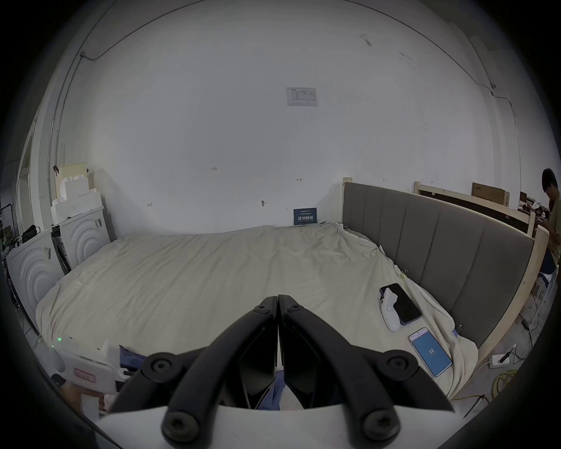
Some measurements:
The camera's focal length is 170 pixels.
Which one is farther, camera-wise: point (323, 161) or point (392, 235)? Return JSON. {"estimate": "point (323, 161)"}
Which object lies further away from the lens, point (388, 97) or point (154, 266)? Return JSON. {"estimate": "point (388, 97)"}
From this vantage point, how far off is point (244, 147), in cm? Return JSON. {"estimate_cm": 107.3}
Point (344, 243) is it farther from camera than point (224, 224)? Return JSON. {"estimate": false}
